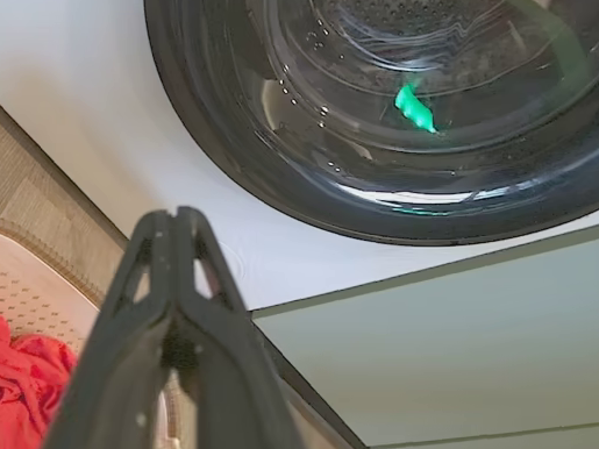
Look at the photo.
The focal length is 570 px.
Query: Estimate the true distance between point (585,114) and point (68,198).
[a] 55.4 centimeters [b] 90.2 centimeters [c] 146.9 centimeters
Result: a
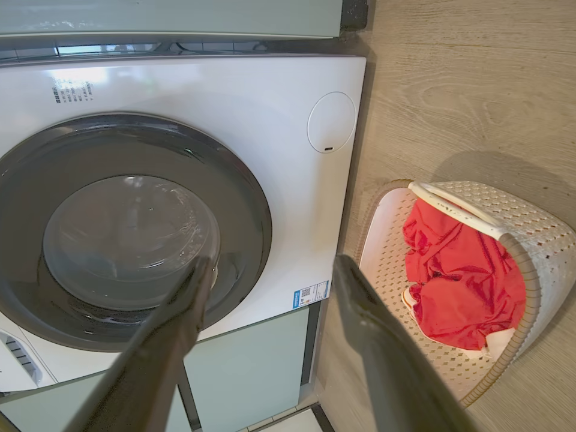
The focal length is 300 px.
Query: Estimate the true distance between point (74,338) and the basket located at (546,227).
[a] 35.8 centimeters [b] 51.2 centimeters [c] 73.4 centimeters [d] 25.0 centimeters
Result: c
